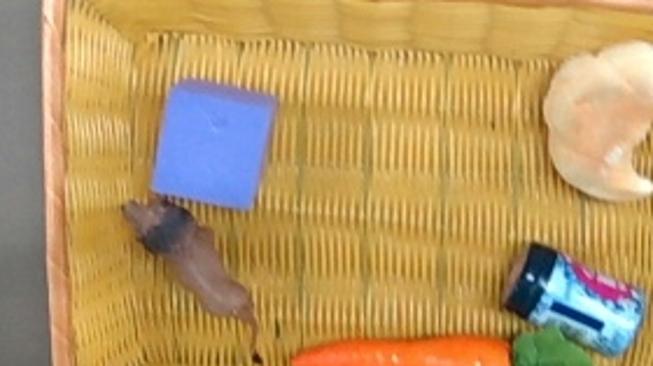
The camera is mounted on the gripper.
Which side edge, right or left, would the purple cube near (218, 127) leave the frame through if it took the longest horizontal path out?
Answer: Right
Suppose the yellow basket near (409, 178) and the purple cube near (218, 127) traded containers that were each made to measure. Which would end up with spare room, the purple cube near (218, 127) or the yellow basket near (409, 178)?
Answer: The purple cube
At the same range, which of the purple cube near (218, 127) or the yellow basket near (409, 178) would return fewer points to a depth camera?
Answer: The purple cube
